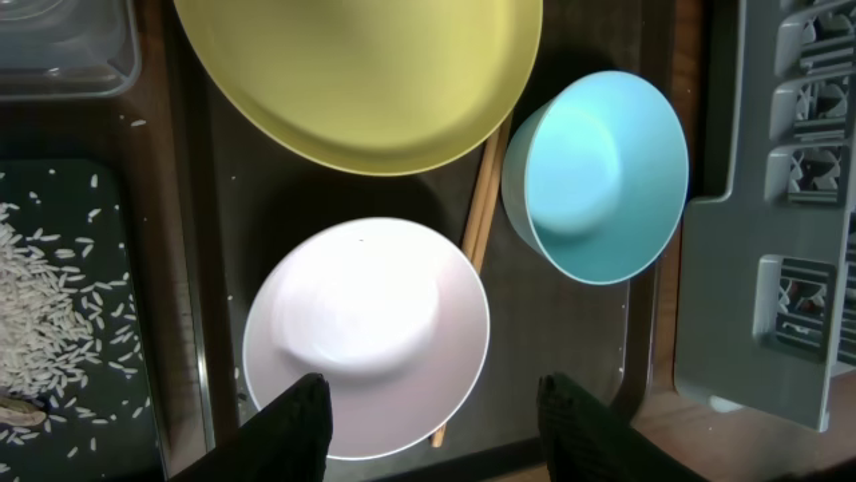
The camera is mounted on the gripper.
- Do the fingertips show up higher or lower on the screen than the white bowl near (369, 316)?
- The fingertips are lower in the image.
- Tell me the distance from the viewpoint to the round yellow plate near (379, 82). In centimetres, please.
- From the lens, the round yellow plate is about 23.5 centimetres away.
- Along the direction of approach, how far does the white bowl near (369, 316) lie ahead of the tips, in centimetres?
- Looking down the gripper's axis, the fingertips are behind the white bowl by 13.4 centimetres.
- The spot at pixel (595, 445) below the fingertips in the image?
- Yes.
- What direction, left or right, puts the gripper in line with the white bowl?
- Relative to the gripper, the white bowl is on the left.
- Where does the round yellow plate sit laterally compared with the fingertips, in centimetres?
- The left-right offset of the round yellow plate with respect to the end effector is 2.8 centimetres left.
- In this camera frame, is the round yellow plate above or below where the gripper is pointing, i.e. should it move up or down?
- To point straight at the round yellow plate, the robot's hand shifts in its camera picture up.
